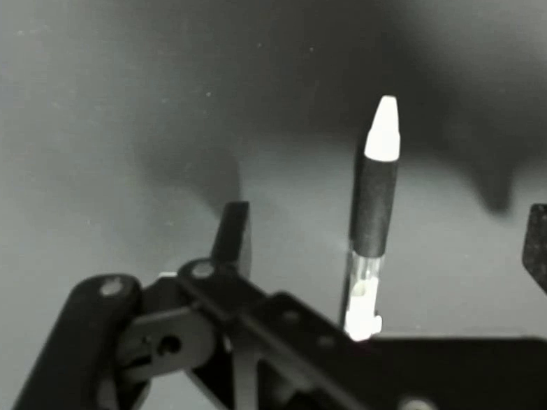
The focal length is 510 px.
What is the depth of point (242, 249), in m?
0.129
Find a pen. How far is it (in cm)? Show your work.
Position in the image: (375, 207)
Edges: (350, 215), (391, 220)
Size in the image = √((391 - 350)² + (220 - 215)²) = 41 px
Real size ≈ 1.4 cm
Depth = focal length · real size / size in the image = 510 · 1.4 / 41 = 17.4 cm
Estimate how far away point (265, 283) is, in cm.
18.6
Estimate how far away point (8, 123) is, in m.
0.158
